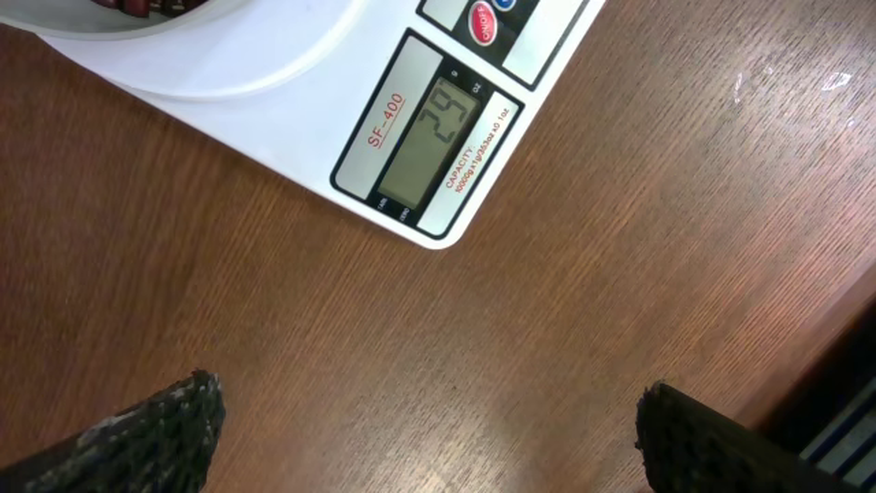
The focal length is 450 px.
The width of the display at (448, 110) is 0.7 in.
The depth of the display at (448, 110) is 7.0 in.
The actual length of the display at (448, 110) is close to 2.0 in.
